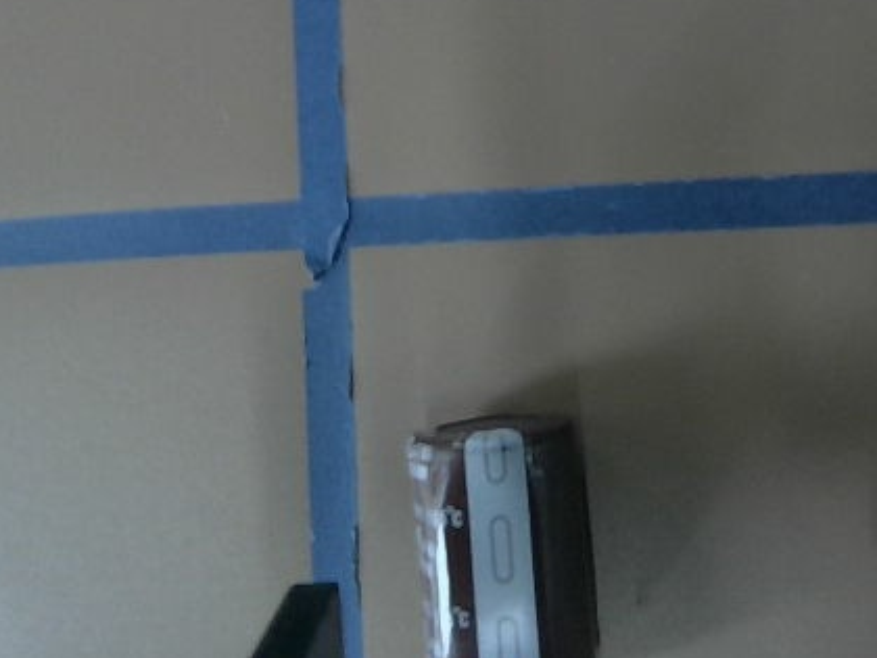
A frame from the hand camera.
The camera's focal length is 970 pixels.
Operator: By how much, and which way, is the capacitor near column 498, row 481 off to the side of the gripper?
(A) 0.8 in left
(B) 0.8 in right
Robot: A
